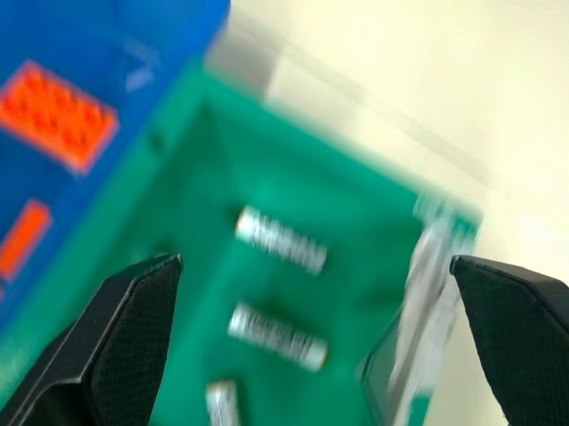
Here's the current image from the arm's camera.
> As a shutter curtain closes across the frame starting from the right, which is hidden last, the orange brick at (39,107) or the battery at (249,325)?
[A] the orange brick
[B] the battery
A
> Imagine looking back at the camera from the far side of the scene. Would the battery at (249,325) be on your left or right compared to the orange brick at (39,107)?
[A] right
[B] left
B
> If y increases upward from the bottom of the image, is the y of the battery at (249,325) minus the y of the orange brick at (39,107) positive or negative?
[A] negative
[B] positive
A
